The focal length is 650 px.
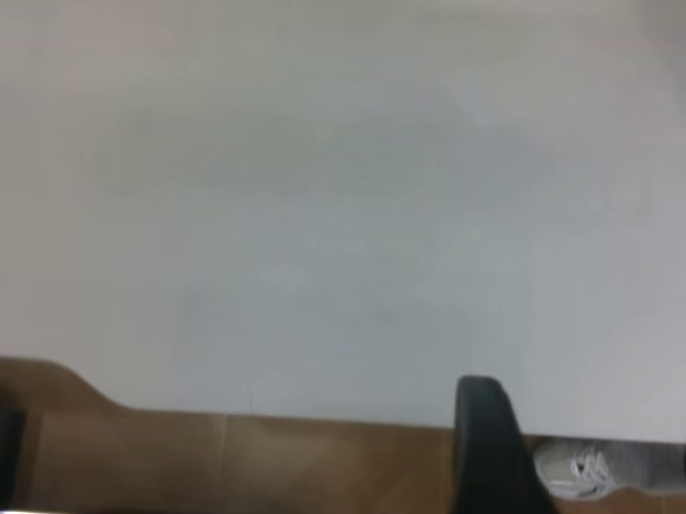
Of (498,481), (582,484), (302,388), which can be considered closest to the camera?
(498,481)

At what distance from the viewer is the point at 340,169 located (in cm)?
42.1

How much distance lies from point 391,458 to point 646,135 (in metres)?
0.712

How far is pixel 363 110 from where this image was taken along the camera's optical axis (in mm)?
431

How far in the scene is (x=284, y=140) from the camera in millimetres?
424

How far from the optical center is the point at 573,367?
0.398 m

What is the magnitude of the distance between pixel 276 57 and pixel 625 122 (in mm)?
236

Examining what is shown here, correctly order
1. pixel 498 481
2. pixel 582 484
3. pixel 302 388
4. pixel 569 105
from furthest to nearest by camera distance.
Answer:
pixel 582 484, pixel 569 105, pixel 302 388, pixel 498 481

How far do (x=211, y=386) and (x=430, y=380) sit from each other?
0.130m

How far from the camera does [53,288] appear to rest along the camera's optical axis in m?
0.396

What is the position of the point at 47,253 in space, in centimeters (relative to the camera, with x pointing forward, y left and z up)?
(40.0, 17.6, 0.6)

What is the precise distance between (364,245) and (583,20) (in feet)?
0.729

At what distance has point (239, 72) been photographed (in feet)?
1.421

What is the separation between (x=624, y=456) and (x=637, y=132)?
1.955 ft

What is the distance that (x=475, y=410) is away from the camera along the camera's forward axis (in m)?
0.108

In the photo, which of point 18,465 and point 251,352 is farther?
point 18,465

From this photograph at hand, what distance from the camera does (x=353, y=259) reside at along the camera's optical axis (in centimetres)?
40.8

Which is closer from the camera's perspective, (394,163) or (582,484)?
(394,163)

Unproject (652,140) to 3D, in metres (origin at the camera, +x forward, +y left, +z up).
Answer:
(0.435, -0.208, 0.081)

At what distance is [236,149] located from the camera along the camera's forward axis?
0.421 m

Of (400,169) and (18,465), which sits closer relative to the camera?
(400,169)

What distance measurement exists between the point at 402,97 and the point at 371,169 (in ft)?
0.181

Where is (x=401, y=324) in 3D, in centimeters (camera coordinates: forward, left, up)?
(40.0, -3.9, -3.8)
